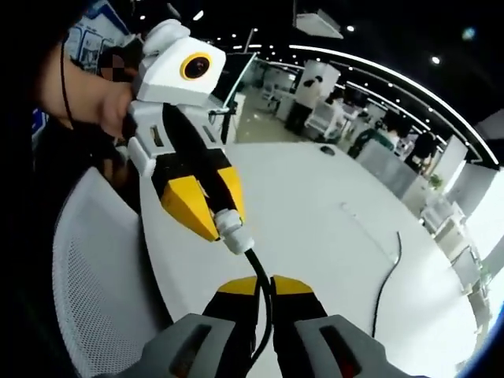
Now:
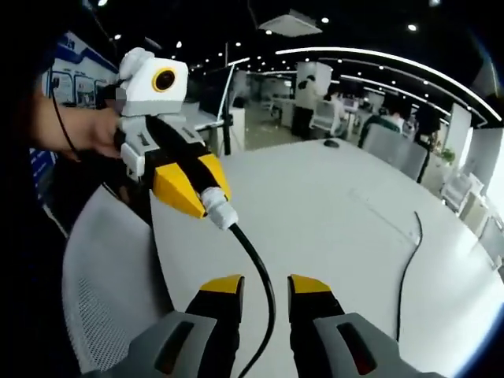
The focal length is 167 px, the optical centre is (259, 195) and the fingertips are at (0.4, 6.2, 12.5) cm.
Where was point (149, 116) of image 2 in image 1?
[167, 106]
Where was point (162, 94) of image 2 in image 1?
[189, 83]
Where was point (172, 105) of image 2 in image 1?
[196, 97]
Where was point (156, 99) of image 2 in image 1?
[180, 87]
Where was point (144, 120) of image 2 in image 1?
[161, 109]
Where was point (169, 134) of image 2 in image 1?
[188, 133]
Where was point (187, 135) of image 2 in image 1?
[207, 137]
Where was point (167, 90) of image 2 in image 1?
[196, 79]
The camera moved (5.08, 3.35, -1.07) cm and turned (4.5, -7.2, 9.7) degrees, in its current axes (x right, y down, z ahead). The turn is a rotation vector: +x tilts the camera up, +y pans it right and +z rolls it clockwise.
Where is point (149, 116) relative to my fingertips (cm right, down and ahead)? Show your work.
In image 1: (167, 106)
Lens distortion: too large to triangulate
Depth by eye ≈ 14.3 cm
Right of the camera ≈ -12.4 cm
Down from the camera ≈ -8.9 cm
From the fingertips = (right, down, depth) - fingertips = (-12.4, -8.9, 14.3) - (0.4, 6.2, 12.5) = (-12.8, -15.1, 1.8) cm
Between the fingers? no
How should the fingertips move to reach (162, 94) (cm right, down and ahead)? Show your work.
In image 1: (189, 83)
Lens distortion: too large to triangulate
Depth by eye ≈ 13.8 cm
Right of the camera ≈ -10.8 cm
Down from the camera ≈ -11.3 cm
From the fingertips = (right, down, depth) - fingertips = (-10.8, -11.3, 13.8) - (0.4, 6.2, 12.5) = (-11.2, -17.5, 1.3) cm
Between the fingers? no
